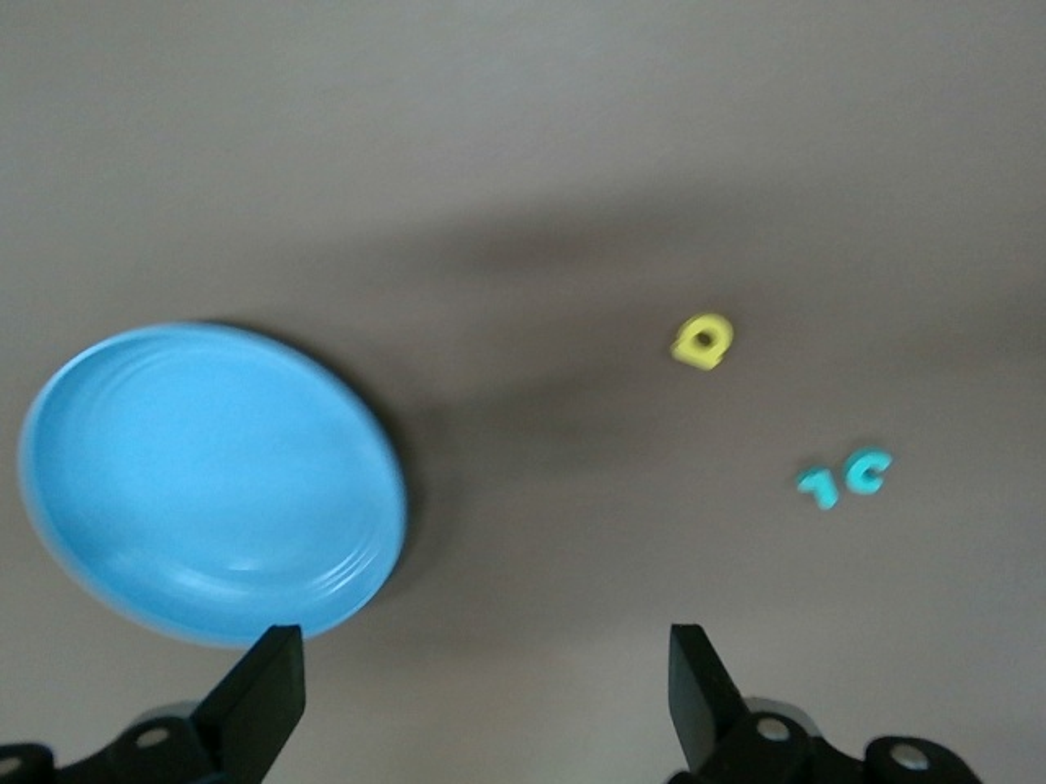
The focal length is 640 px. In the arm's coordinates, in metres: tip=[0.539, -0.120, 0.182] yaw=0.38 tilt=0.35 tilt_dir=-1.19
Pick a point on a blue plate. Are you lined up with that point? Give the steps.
Blue plate: at (213, 482)
Spot straight below the gripper: (506, 366)
Offset right in the picture ~ -0.169 m
Offset up in the picture ~ -0.064 m
Picture right, in the arm's axes = (cos(yaw), sin(yaw)) = (cos(0.38), sin(0.38)) = (0.929, 0.371)
Picture up, in the arm's axes = (-sin(yaw), cos(yaw)) = (-0.371, 0.929)
Move = offset right * picture right + offset up * picture up = -0.169 * (0.929, 0.371) + (-0.064) * (-0.371, 0.929) = (-0.133, -0.122) m
New position = tip + move = (0.539, -0.120) + (-0.133, -0.122) = (0.406, -0.242) m
Distance to move = sqrt((-0.133)**2 + (-0.122)**2) = 0.180 m
Lined up (within 0.02 m)? 0.180 >= 0.02, so no
